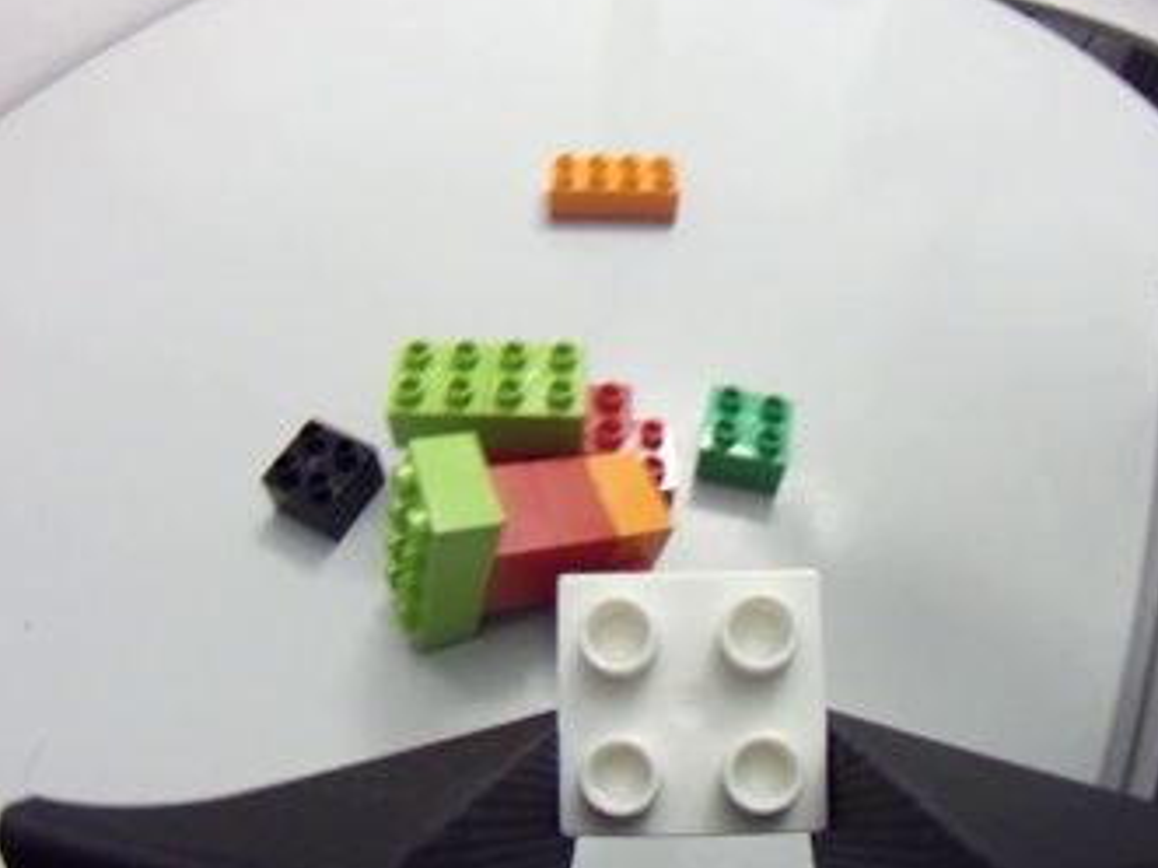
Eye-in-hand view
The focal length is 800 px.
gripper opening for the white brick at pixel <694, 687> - 3.3 centimetres
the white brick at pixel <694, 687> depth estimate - 9.2 centimetres
